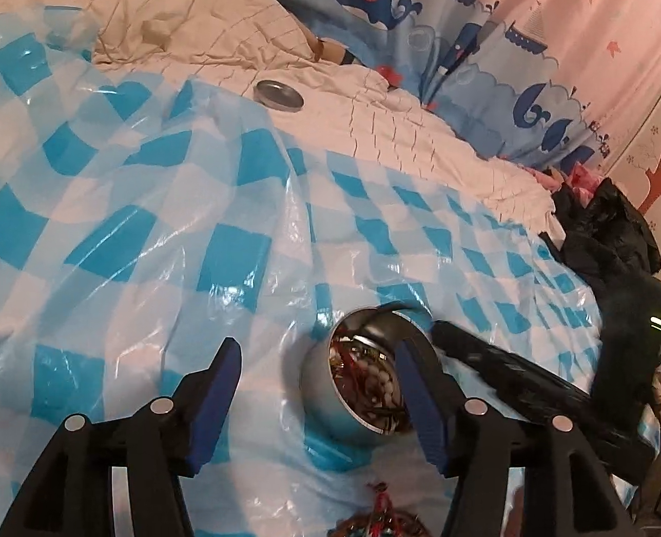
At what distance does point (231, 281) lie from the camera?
0.670ft

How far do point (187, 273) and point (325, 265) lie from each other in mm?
136

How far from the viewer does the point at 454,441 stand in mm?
69

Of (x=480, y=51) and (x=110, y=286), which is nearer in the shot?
(x=110, y=286)

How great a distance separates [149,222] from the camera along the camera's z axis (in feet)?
0.64

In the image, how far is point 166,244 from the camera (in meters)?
0.20

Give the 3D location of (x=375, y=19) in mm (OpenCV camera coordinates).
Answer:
(147, -751, 733)

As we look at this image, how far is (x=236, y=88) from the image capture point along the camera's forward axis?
499 mm

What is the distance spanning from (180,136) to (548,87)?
1.18 meters

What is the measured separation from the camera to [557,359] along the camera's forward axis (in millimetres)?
376

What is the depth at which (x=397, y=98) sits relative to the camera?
0.79m

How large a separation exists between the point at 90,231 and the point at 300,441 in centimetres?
20.3

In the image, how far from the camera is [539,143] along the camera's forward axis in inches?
39.90

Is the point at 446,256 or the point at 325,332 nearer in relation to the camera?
the point at 325,332

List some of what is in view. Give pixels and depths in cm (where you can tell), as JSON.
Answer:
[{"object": "blue-and-white checked plastic sheet", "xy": [123, 218], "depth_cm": 18.1}, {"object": "round metal tin", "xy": [344, 408], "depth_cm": 17.8}, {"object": "whale-print curtain", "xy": [421, 7], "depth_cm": 68.5}, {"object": "cream quilt", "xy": [216, 23], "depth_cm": 52.8}, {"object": "black bag", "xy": [611, 233]}]

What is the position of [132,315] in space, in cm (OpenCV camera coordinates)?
(-12.2, 3.0, 16.7)

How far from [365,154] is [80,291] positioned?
0.51 meters
